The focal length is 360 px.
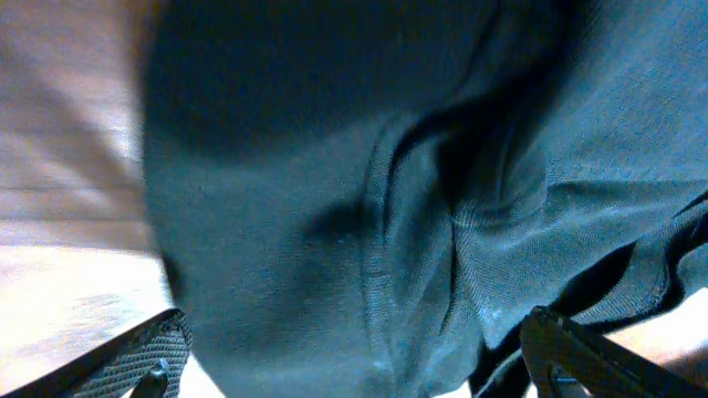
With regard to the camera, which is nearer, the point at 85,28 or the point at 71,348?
the point at 85,28

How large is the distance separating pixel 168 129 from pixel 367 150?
53 mm

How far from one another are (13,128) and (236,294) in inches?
2.88

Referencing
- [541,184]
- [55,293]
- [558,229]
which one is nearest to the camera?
[55,293]

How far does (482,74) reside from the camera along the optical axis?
0.106 m

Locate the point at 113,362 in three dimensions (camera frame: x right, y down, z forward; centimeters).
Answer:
(-4.6, 3.1, 6.7)

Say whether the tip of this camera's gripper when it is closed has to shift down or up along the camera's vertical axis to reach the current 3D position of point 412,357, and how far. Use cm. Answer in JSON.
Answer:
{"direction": "down", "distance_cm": 4.1}

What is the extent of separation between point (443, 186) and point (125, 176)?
94mm

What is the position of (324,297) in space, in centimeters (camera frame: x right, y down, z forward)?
(-1.2, 3.6, 13.3)

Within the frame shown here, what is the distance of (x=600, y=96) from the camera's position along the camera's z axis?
12.1 centimetres

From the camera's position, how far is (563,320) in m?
0.081

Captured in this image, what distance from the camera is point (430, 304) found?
0.153 metres

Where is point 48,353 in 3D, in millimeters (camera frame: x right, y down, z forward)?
(-94, 47, 108)

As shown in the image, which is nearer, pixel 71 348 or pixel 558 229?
pixel 71 348

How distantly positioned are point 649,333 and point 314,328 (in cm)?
27.7

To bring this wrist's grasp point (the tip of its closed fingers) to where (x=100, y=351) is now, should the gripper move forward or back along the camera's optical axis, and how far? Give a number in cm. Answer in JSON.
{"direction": "back", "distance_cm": 2.7}

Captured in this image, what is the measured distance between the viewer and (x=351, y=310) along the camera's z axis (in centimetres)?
13.9

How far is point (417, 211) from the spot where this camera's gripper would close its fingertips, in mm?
48

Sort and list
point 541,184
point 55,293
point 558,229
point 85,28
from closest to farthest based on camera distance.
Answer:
point 85,28, point 55,293, point 541,184, point 558,229

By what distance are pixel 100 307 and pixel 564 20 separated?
0.161 meters

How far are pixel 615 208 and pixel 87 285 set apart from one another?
202 millimetres

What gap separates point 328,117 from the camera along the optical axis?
9.7cm

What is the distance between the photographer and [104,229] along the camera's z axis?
94 millimetres

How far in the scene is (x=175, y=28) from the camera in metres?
0.076

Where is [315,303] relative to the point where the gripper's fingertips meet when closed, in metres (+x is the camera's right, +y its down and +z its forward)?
(-0.014, 0.005, 0.038)

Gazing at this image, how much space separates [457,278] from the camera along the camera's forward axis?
5.83 inches

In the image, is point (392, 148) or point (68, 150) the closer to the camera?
point (68, 150)
